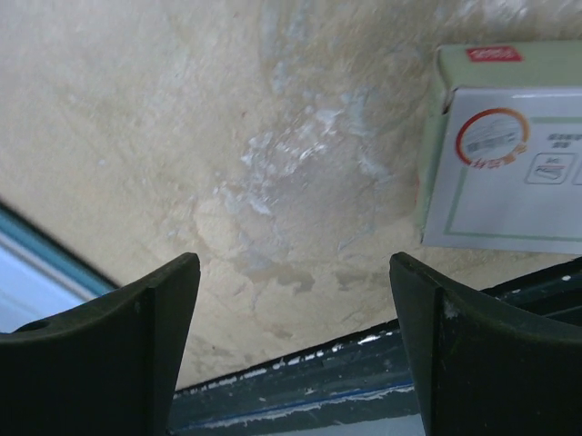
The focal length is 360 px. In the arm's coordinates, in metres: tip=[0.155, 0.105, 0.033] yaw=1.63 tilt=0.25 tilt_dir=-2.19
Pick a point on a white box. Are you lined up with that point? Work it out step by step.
White box: at (500, 154)
Spot straight below the gripper: (305, 220)
Error right in the image ≈ 0.057 m
Error up in the image ≈ 0.064 m
Image right, in the arm's axes = (cos(yaw), sin(yaw)) = (cos(1.63), sin(1.63)) = (-0.059, 0.998)
Image up, in the arm's axes = (-sin(yaw), cos(yaw)) = (-0.998, -0.059)
Move = error right · image right + error up · image up = 0.057 · (-0.059, 0.998) + 0.064 · (-0.998, -0.059) = (-0.067, 0.053) m
Goal = tip + move = (0.155, 0.105) + (-0.067, 0.053) = (0.088, 0.158) m
Distance to move = √((-0.067)² + 0.053²) = 0.085 m
Lined up (within 0.02 m)? 0.085 ≥ 0.02, so no
